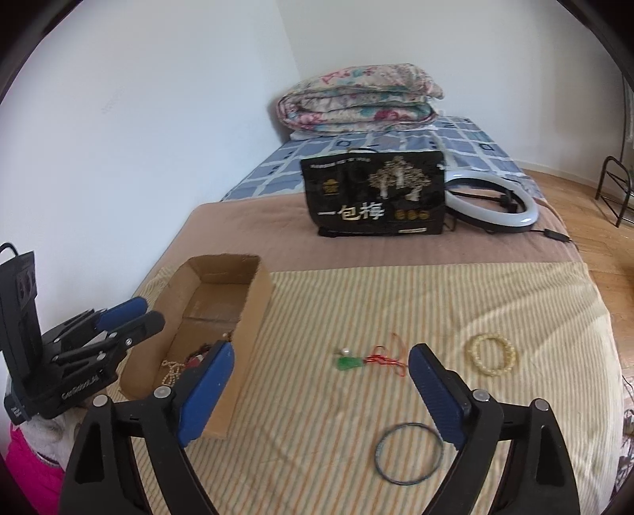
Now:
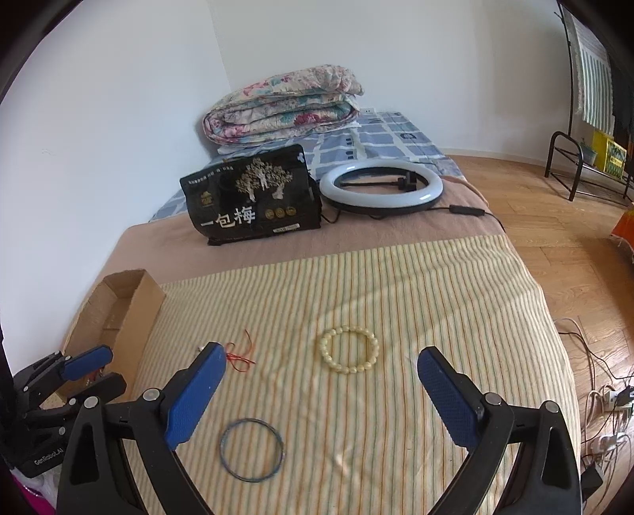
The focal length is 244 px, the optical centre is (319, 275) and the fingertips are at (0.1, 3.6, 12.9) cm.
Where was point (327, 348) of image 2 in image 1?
[477, 353]
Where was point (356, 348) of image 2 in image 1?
[497, 353]
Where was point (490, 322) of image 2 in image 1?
[580, 338]
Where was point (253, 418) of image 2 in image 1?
[413, 423]
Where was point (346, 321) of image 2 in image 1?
[487, 329]
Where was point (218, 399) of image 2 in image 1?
[370, 406]
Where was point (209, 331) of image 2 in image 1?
[347, 332]
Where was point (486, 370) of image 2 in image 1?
[578, 377]
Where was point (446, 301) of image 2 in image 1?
[554, 317]
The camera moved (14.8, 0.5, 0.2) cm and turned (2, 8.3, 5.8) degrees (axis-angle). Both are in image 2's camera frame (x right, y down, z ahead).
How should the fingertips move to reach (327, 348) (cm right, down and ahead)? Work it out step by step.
Same point in image 1: (477, 353)
Lens distortion: too large to triangulate
Depth ≈ 25.2 cm
Right of the camera ≈ 0.9 cm
Down from the camera ≈ 7.7 cm
From the fingertips = (right, down, depth) − fingertips = (0.9, 7.7, 25.2) − (0.1, 3.6, 12.9) = (0.8, 4.1, 12.3) cm
Would the fingertips close on that exact spot? no
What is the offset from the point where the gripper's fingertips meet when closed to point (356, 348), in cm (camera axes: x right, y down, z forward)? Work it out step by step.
Same point in image 1: (497, 353)
Lens distortion: too large to triangulate
Depth ≈ 24.6 cm
Right of the camera ≈ 3.9 cm
Down from the camera ≈ 7.6 cm
From the fingertips = (right, down, depth) − fingertips = (3.9, 7.6, 24.6) − (0.1, 3.6, 12.9) = (3.8, 4.0, 11.7) cm
Would the fingertips close on that exact spot? no
